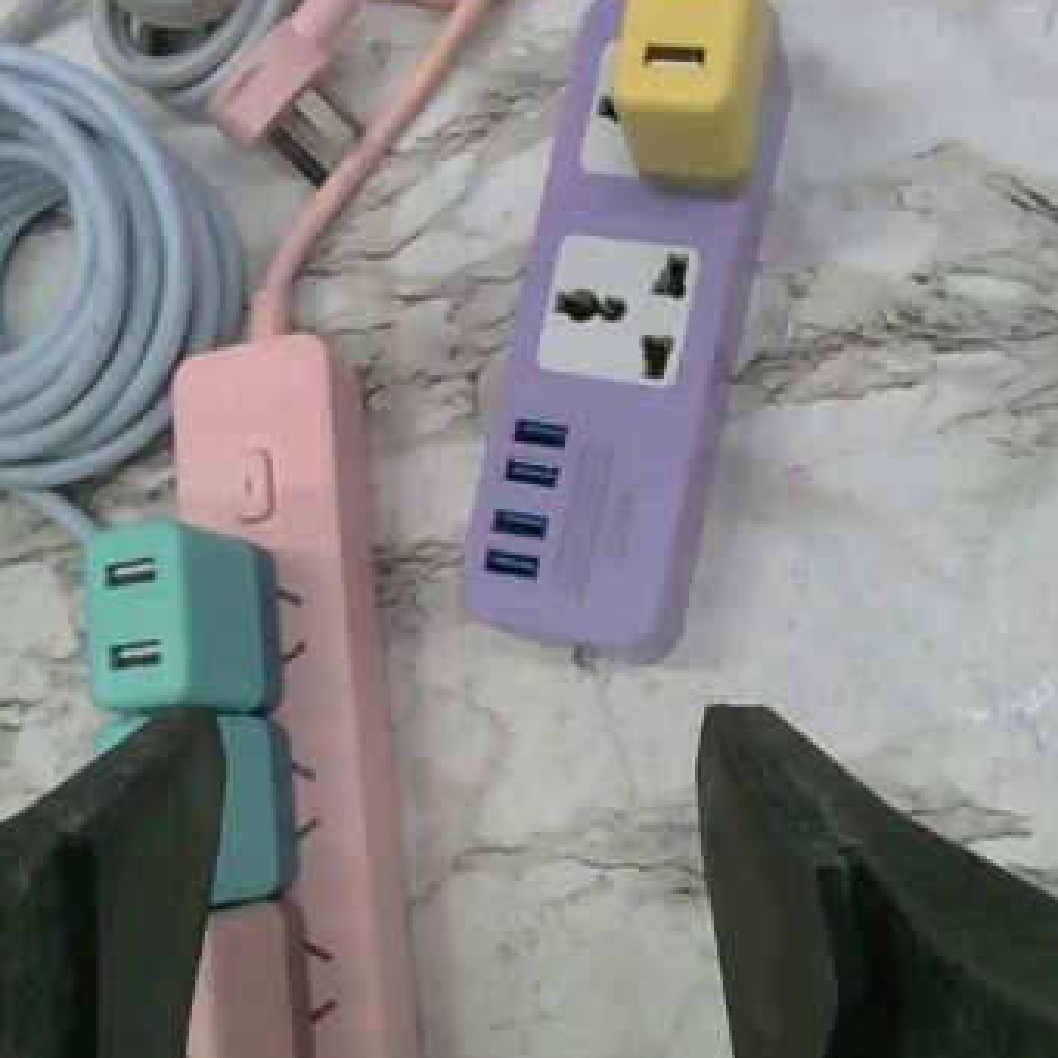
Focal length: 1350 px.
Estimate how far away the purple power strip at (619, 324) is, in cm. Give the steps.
Physical span: about 5.3 cm
Edge pixels: (522, 304), (741, 350)
Span in the image = sqrt((741 - 522)^2 + (350 - 304)^2) = 224 px
Distance from the camera = focal length * physical span / span in the image = 1350 * 5.3 / 224 = 31.9 cm
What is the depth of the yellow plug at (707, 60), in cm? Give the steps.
Physical span: about 3.3 cm
Edge pixels: (617, 49), (768, 68)
Span in the image = sqrt((768 - 617)^2 + (68 - 49)^2) = 152 px
Distance from the camera = focal length * physical span / span in the image = 1350 * 3.3 / 152 = 29.3 cm
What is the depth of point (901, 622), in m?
0.32
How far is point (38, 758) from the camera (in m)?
0.37
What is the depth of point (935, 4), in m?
0.34
